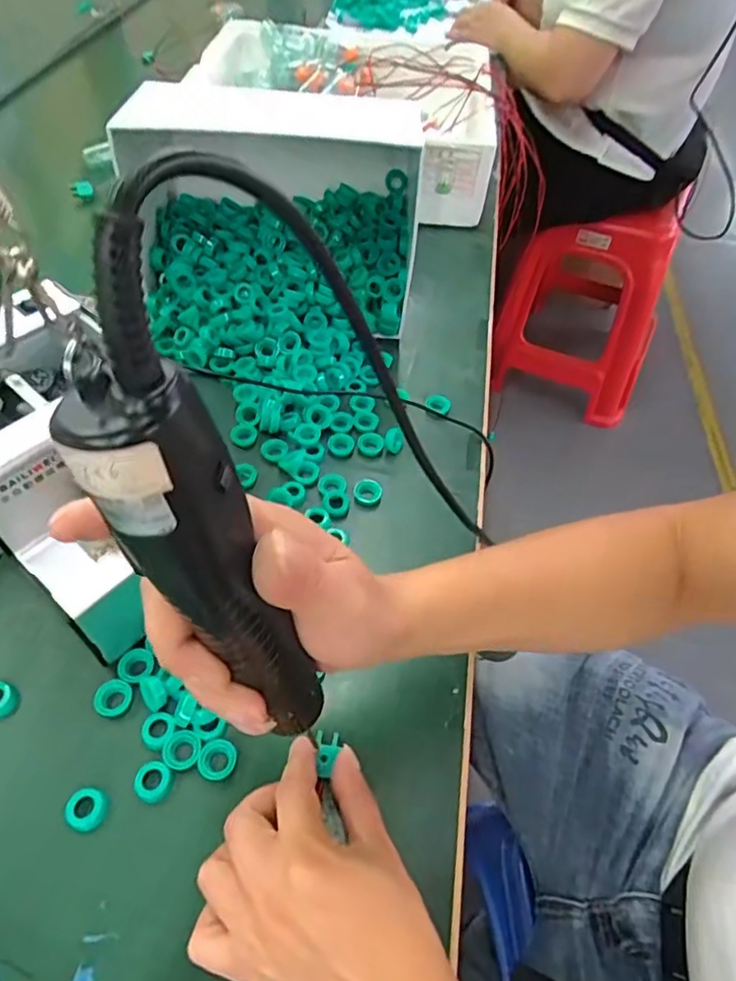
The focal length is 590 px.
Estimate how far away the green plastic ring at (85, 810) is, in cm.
33.4
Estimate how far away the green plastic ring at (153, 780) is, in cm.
34.3
